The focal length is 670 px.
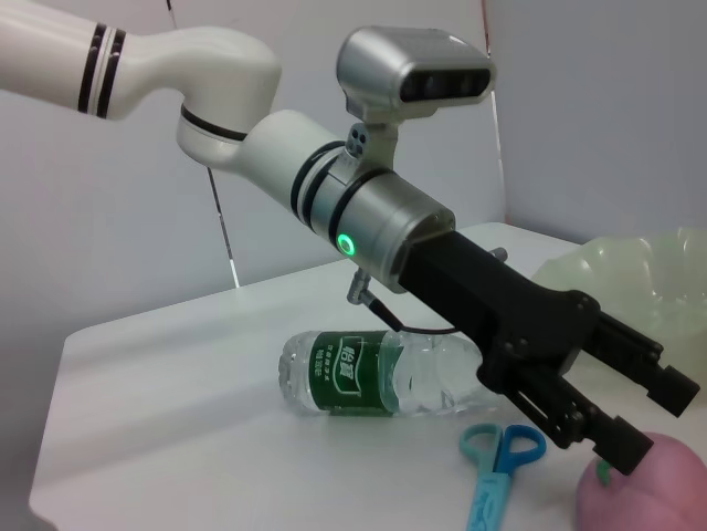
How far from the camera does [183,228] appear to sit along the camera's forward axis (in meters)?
0.86

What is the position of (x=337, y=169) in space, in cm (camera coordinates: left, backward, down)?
(1.4, -39.0, -5.7)

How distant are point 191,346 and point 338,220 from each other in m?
0.38

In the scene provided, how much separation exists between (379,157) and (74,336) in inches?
22.23

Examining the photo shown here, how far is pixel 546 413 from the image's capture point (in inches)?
12.48

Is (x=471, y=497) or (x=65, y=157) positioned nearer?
(x=471, y=497)

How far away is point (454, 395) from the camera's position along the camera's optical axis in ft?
1.56

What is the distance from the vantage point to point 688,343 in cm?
45.3

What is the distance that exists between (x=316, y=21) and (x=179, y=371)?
466 mm

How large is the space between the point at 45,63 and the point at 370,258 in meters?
0.22

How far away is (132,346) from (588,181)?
1.805ft

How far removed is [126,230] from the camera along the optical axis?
84.1 cm

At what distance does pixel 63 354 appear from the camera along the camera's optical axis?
2.464 feet

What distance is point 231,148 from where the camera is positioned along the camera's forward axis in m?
0.43

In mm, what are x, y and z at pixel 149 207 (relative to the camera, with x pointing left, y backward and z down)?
(265, -843, -75)

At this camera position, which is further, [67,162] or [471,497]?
[67,162]

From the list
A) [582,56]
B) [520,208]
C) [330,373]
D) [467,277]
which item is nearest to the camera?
[467,277]

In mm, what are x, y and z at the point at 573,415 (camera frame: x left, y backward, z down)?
(-96, -304, 67)

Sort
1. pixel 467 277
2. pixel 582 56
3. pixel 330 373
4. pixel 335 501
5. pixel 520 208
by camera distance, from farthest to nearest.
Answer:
pixel 520 208
pixel 582 56
pixel 330 373
pixel 335 501
pixel 467 277

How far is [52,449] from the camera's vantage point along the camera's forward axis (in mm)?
538

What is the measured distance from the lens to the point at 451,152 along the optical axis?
0.95 m

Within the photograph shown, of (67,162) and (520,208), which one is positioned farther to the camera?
(520,208)

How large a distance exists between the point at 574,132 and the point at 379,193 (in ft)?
1.59
